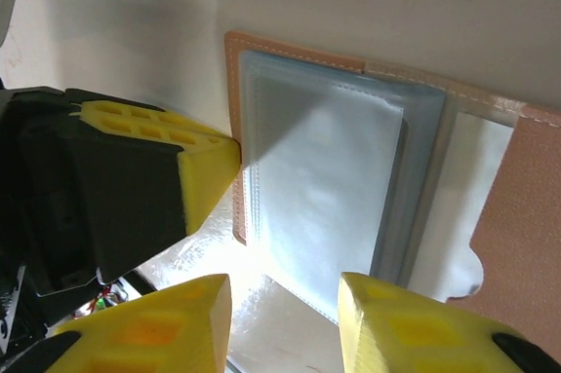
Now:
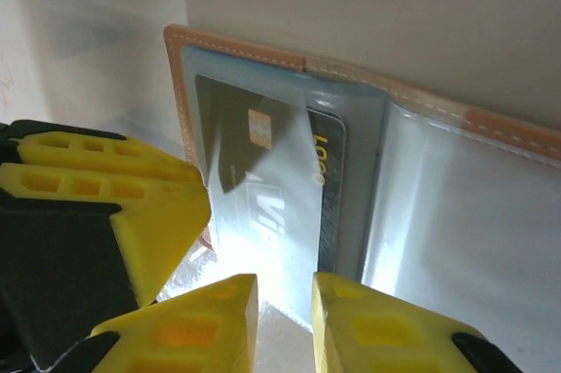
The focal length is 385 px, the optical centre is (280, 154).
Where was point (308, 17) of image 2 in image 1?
[369, 25]
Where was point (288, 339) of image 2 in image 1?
[297, 324]
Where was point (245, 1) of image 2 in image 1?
[306, 5]
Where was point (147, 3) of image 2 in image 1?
out of view
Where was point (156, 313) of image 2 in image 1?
on the gripper
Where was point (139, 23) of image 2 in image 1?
[185, 15]
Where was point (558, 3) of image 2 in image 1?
out of view
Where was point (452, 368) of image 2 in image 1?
on the gripper
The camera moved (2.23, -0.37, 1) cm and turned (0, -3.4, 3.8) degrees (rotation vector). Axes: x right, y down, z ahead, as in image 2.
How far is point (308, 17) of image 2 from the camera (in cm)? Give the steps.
Same point in image 1: (369, 25)
Lens distortion: small
With the camera's turn undone = (369, 25) rotated by (0, 3.4, -3.8) degrees = (384, 17)
Shift in x = 384 - 308 = 76 px
Pixels from centre = 384 - 280 = 104 px
Depth = (focal length × move right - pixels from centre × move ahead) / shift = (385 × 2.23 - 104 × 1) / 76 = (858.55 - 104) / 76 = 754.55 / 76 = 9.9 cm
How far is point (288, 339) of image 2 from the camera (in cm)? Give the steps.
Same point in image 1: (297, 324)
Lens distortion: small
With the camera's turn undone = (297, 324) rotated by (0, 3.4, -3.8) degrees = (331, 323)
Shift in x = 331 - 288 = 43 px
Pixels from centre = 331 - 280 = 51 px
Depth = (focal length × move right - pixels from centre × move ahead) / shift = (385 × 2.23 - 51 × 1) / 43 = (858.55 - 51) / 43 = 807.55 / 43 = 18.8 cm
